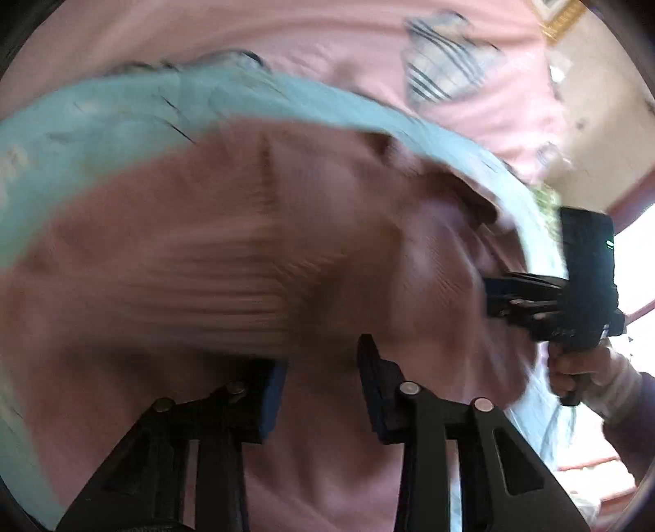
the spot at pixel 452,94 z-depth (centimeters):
31.7
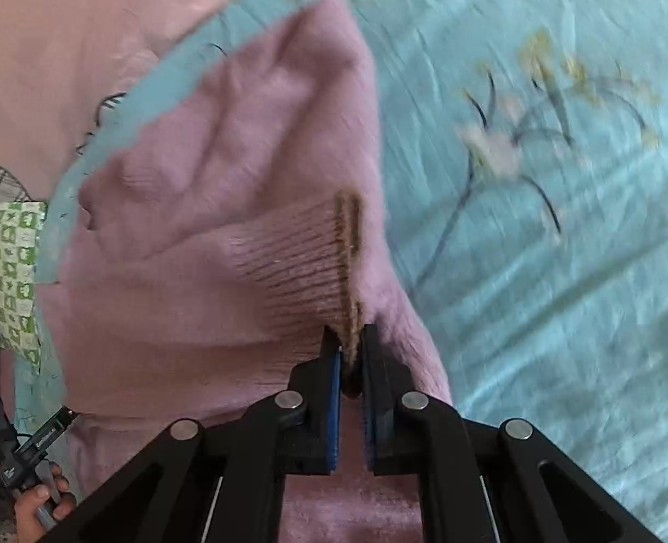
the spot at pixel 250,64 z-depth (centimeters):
16.9
